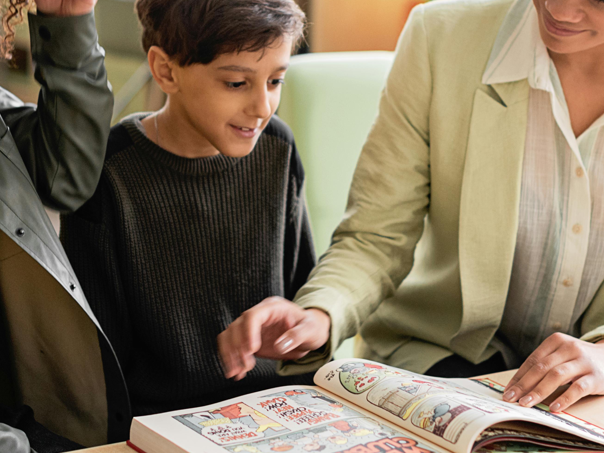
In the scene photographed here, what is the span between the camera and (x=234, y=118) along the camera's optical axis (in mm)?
1579

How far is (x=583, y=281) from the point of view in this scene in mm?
1639

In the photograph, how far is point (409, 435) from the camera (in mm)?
1196

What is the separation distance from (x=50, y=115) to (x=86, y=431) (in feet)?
1.23

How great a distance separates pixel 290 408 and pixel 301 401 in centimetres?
2

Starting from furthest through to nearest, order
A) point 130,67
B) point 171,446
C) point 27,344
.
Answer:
point 130,67 > point 27,344 > point 171,446

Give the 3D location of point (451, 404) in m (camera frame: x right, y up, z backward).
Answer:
(0.14, -0.16, -1.21)

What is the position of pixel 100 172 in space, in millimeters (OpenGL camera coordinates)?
(-245, 66, -1567)

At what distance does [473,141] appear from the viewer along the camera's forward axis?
162 cm

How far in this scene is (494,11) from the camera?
5.48 feet

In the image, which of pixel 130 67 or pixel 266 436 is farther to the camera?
pixel 130 67

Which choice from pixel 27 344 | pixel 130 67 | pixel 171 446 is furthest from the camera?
pixel 130 67

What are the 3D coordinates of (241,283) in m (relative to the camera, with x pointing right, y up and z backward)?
(-0.08, -0.07, -1.67)

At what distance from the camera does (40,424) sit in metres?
1.57

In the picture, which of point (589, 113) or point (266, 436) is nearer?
point (266, 436)

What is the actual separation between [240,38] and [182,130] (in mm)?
155

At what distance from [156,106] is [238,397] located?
3.18 metres

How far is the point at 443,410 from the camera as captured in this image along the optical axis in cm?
120

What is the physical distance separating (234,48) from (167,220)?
24 centimetres

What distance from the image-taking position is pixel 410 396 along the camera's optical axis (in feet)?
4.05

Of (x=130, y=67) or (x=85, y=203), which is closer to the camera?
(x=85, y=203)

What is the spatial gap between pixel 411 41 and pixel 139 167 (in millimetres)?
386

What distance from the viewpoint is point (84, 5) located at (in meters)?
1.47
